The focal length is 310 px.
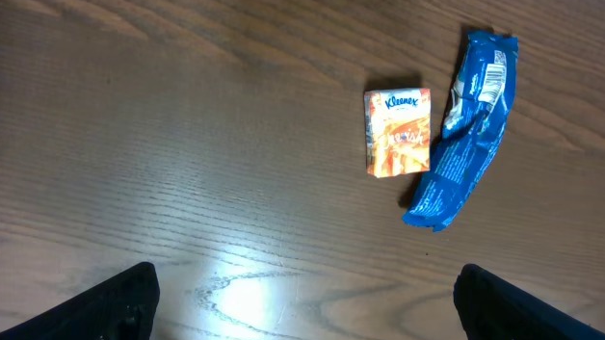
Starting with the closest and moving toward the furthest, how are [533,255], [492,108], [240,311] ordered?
[492,108], [240,311], [533,255]

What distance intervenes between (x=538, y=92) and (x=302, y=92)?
0.812ft

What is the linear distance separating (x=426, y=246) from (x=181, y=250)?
0.247m

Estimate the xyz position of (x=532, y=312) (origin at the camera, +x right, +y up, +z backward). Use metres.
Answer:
(0.049, -0.030, -0.066)

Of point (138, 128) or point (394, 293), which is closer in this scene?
point (138, 128)

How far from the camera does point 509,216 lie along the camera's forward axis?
13.59 inches

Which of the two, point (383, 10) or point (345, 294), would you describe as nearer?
point (383, 10)

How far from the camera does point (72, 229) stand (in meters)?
0.259

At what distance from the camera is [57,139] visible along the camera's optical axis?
0.242m

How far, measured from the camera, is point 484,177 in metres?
0.327

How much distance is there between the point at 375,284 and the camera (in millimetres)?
331

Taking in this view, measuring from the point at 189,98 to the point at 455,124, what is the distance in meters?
0.236

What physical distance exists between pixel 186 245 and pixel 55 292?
0.116 meters

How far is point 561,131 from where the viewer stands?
0.333 metres

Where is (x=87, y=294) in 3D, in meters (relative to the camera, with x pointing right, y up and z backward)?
(-0.049, -0.028, -0.071)

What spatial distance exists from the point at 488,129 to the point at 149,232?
316mm

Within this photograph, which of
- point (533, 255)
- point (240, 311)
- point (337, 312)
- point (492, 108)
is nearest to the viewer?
point (492, 108)

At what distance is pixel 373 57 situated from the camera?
276 mm

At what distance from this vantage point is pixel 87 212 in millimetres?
259

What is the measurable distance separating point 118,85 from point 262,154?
0.125 meters

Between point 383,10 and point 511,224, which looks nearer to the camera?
point 383,10

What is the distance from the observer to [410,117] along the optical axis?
26.5cm

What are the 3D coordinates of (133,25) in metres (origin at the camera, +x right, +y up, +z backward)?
(-0.128, 0.110, -0.236)
